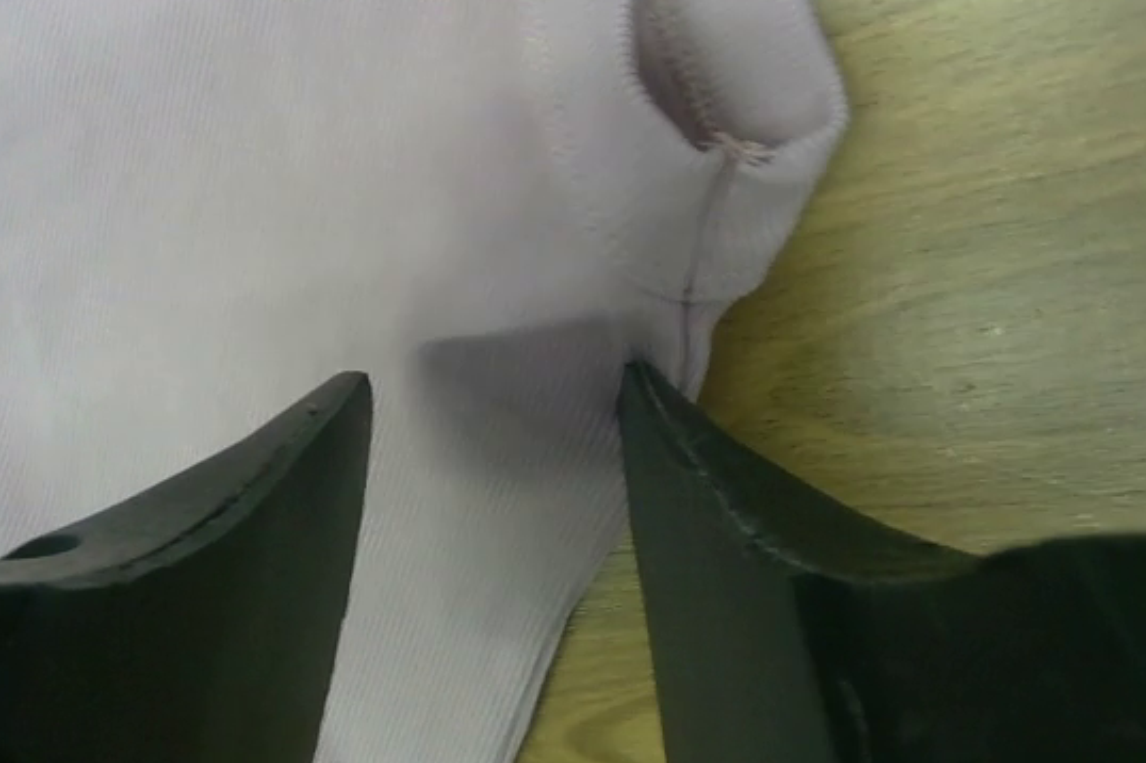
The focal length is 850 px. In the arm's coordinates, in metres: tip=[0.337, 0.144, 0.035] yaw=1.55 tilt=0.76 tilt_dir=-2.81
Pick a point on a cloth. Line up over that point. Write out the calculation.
Cloth: pixel (267, 77)
Going straight down, the gripper lands at: (510, 377)
Offset right in the picture ≈ -0.045 m
Offset up in the picture ≈ 0.056 m
Picture right, in the arm's axes = (cos(yaw), sin(yaw)) = (cos(1.55), sin(1.55)) = (0.021, 1.000)
Picture up, in the arm's axes = (-sin(yaw), cos(yaw)) = (-1.000, 0.021)
Move = offset right × picture right + offset up × picture up = -0.045 × (0.021, 1.000) + 0.056 × (-1.000, 0.021) = (-0.057, -0.044) m
Target = tip + move = (0.337, 0.144) + (-0.057, -0.044) = (0.280, 0.100) m
Length of the move = √((-0.057)² + (-0.044)²) = 0.072 m
Lined up to begin with (within 0.02 m)? 0.072 ≥ 0.02, so no
